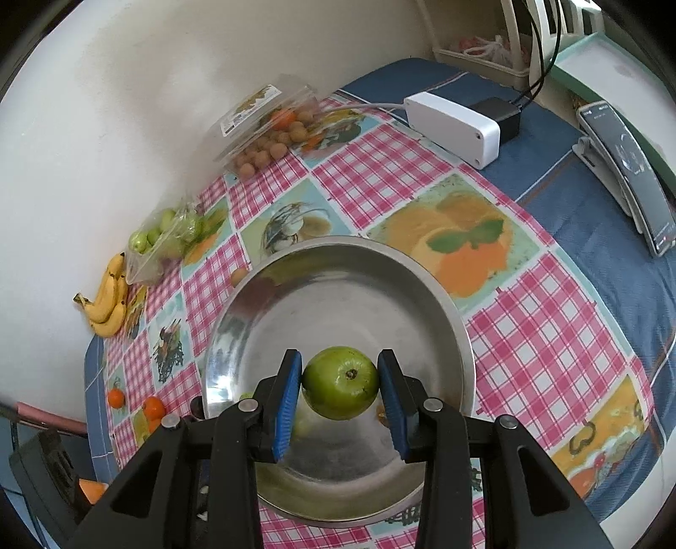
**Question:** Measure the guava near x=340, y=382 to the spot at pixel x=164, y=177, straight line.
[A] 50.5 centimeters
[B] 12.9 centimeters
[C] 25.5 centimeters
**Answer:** A

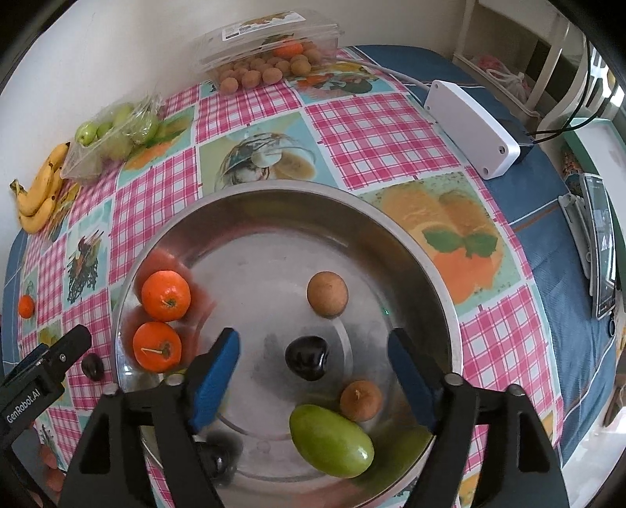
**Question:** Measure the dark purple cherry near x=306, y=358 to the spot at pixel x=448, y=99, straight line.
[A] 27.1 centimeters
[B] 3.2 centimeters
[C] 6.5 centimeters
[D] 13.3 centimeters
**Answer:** A

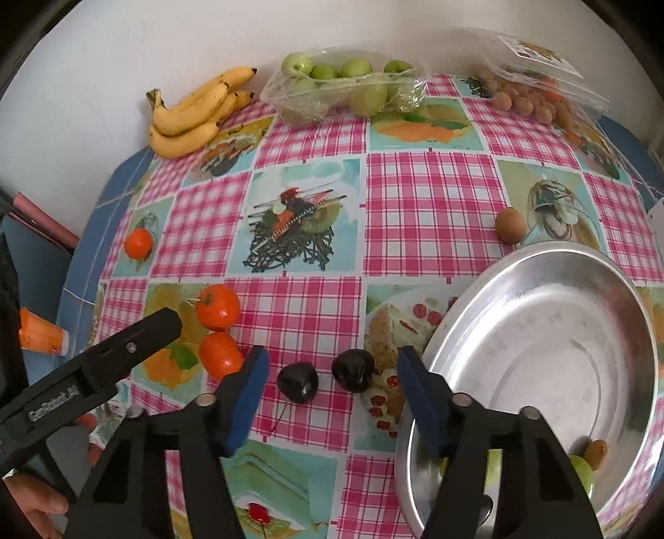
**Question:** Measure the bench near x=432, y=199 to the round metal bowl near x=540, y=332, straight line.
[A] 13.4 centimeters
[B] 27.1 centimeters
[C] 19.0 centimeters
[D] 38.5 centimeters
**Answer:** A

